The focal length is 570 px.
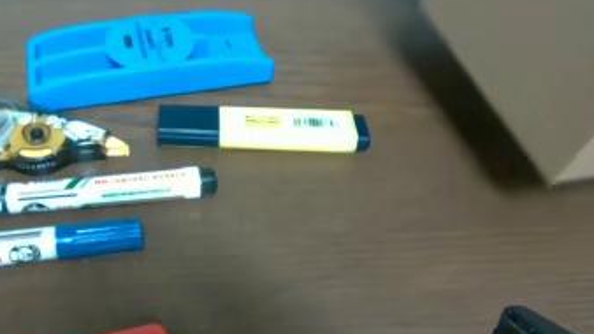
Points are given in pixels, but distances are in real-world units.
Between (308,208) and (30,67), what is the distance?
0.175 metres

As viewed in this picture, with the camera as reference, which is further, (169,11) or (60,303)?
(169,11)

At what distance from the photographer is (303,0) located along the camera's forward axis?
428 mm

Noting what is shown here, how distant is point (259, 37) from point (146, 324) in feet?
0.720

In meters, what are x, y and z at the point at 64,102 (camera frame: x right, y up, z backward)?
(-0.132, 0.036, -0.307)

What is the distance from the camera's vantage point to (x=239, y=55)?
34.0cm

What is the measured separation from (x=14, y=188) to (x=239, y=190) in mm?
111

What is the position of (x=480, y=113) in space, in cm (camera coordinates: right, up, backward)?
(11.0, 3.3, -36.4)

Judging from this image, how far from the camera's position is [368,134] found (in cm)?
32.0

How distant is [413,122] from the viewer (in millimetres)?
350

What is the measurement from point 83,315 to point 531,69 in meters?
0.224

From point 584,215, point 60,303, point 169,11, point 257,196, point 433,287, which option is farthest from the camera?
point 169,11

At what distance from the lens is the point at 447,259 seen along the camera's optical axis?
11.23 inches

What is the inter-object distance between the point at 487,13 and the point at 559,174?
0.084 metres

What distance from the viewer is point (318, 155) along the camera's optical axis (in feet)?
1.049

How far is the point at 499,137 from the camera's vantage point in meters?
0.350

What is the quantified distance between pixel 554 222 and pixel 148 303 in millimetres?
208

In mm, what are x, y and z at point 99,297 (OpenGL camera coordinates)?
(-86, -57, -243)

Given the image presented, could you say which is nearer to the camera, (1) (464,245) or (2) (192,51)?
(1) (464,245)

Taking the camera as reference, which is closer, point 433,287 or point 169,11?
point 433,287

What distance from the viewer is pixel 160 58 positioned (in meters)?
0.320

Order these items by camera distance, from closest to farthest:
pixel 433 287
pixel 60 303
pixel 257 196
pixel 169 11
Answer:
pixel 60 303 < pixel 433 287 < pixel 257 196 < pixel 169 11

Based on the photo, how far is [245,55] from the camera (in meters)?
0.342
